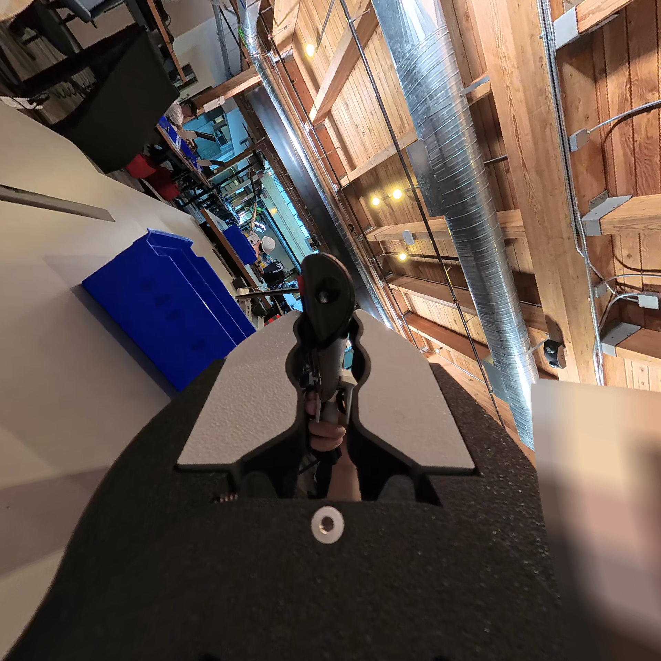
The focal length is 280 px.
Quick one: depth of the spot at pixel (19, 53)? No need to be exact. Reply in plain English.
The picture puts the spot at pixel (19, 53) at a depth of 2.6 m.
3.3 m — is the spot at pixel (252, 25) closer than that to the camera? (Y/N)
N.
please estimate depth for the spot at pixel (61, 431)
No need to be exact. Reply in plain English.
In camera coordinates, the spot at pixel (61, 431) has a depth of 0.2 m.
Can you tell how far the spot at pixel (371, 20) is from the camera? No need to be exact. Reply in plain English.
The camera sees the spot at pixel (371, 20) at a depth of 3.0 m.
